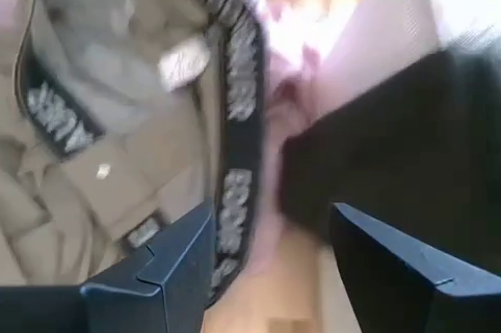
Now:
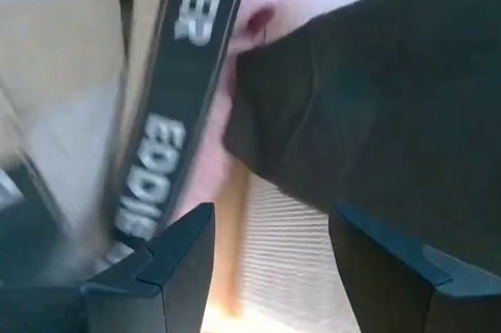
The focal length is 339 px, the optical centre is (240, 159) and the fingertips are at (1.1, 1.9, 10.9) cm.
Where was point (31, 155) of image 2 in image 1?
[164, 212]
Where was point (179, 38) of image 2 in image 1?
[233, 118]
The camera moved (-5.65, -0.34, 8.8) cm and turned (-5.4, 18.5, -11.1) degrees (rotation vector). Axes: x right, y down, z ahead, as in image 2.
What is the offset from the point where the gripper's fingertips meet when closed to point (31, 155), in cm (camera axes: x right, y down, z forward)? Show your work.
Match in image 1: (164, 212)
Lens distortion: small
With the camera's turn undone = (164, 212) rotated by (5.4, -18.5, 11.1) degrees = (30, 156)
Shift in x = 30 - 31 = -1 px, too small to triangulate
Depth ≈ 17.2 cm
Right of the camera = (x - centre x) · depth / focal length = (31 - 240) · 17.2 / 339 = -10.6 cm
Down from the camera = (y - centre y) · depth / focal length = (155 - 159) · 17.2 / 339 = -0.2 cm
Offset = (right, down, depth) - fingertips = (-10.6, -0.2, 17.2) - (1.1, 1.9, 10.9) = (-11.7, -2.1, 6.3) cm
Between the fingers? no
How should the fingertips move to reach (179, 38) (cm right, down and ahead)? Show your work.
Match in image 1: (233, 118)
Lens distortion: small
With the camera's turn undone = (233, 118) rotated by (5.4, -18.5, 11.1) degrees = (131, 70)
Shift in x = 131 - 179 = -48 px
Pixels from centre = 131 - 240 = -109 px
Depth = (focal length · move right - pixels from centre · move ahead) / shift = (339 · (-5.65) - (-109) · 8.8) / (-48) = (-1915.35 - (-959.2)) / (-48) = -956.15 / (-48) = 19.9 cm
Right of the camera = (x - centre x) · depth / focal length = (179 - 240) · 19.9 / 339 = -3.6 cm
Down from the camera = (y - centre y) · depth / focal length = (38 - 159) · 19.9 / 339 = -7.1 cm
Offset = (right, down, depth) - fingertips = (-3.6, -7.1, 19.9) - (1.1, 1.9, 10.9) = (-4.7, -9.0, 9.0) cm
Between the fingers? no
